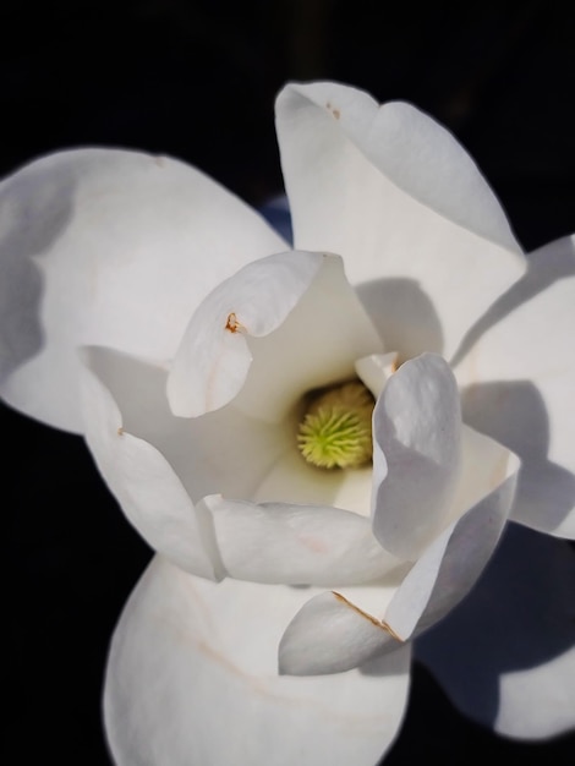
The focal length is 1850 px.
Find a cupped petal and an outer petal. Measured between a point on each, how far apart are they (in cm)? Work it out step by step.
Cupped petal: pixel (236, 682), depth ~ 43.3 cm
Outer petal: pixel (394, 212), depth ~ 42.5 cm
Difference in the image plane ~ 11.5 cm
Depth difference = 43.3 - 42.5 = 0.8 cm
Straight-line distance = sqrt(difference in the image plane**2 + depth difference**2) = sqrt(11.5**2 + 0.8**2) = 11.5 cm
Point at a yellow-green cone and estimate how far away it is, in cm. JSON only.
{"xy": [338, 428], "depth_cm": 43.7}
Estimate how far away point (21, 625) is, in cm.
57.8
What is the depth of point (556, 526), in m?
0.42
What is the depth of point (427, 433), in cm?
39.1
